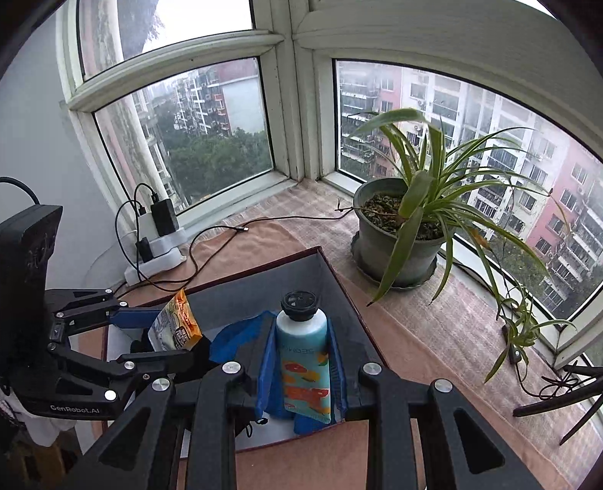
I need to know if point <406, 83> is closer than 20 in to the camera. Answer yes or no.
Yes
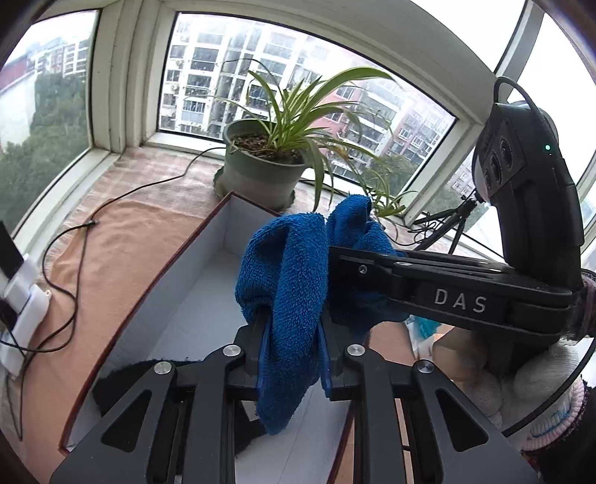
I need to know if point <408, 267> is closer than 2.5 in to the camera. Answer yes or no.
No
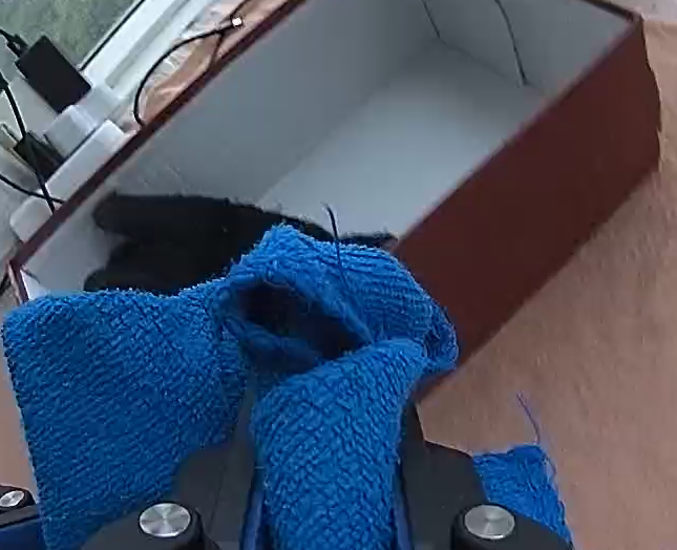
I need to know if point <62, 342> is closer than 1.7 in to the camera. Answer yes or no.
No
